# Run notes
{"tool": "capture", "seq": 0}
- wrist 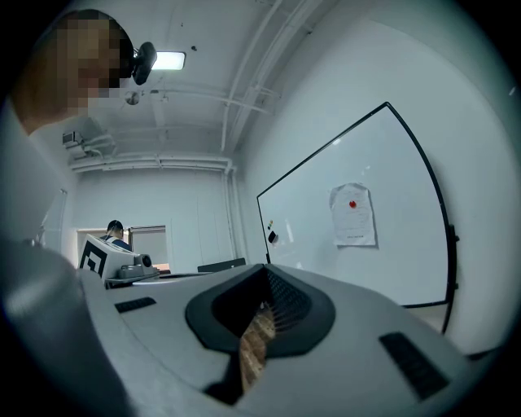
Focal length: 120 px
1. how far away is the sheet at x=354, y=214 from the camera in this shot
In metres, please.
About 0.50 meters
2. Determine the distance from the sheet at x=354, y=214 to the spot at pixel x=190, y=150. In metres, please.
About 2.29 meters
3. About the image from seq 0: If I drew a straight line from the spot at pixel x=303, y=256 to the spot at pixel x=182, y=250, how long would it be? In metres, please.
About 1.60 meters
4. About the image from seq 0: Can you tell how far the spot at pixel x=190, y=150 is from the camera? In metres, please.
About 1.78 meters
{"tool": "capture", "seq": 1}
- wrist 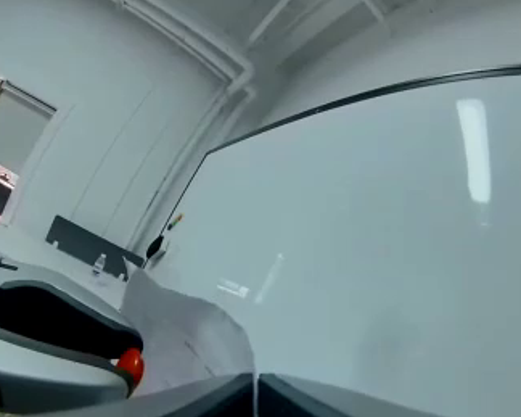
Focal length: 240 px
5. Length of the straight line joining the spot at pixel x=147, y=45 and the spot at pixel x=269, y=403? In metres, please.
About 2.24 meters
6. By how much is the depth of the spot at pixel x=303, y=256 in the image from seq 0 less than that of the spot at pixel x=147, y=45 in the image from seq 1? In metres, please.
0.90 meters
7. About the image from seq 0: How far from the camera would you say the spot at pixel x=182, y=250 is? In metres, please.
About 1.48 meters
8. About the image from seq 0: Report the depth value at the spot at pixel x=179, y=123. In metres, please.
About 1.56 meters
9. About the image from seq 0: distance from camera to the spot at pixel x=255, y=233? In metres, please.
About 1.77 meters
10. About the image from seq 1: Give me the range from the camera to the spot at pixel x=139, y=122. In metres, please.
About 1.64 meters
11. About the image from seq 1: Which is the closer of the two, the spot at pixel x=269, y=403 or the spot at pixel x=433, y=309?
The spot at pixel x=269, y=403
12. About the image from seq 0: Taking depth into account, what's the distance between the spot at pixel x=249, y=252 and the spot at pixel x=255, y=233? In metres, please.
About 0.33 meters
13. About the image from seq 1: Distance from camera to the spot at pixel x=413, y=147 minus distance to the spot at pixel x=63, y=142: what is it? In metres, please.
About -1.18 meters
